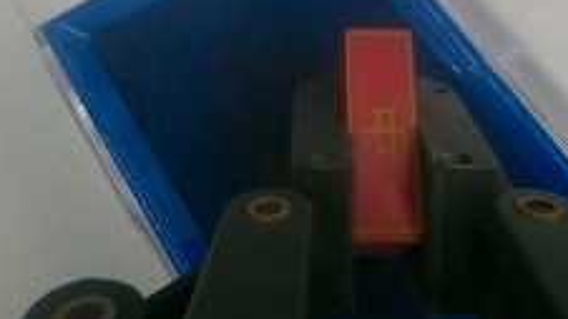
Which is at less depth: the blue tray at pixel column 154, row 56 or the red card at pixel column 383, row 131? Looks like the red card.
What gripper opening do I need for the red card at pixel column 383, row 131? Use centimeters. About 1.1 centimeters.
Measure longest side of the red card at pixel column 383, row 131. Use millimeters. Roughly 37 millimeters.
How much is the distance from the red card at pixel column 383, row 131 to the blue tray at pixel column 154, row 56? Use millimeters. Roughly 63 millimeters in a straight line.
